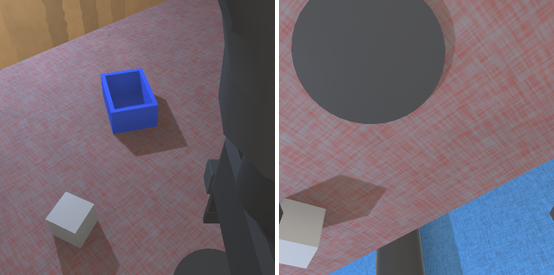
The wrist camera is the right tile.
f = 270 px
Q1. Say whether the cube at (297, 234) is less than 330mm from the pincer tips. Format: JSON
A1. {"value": true}

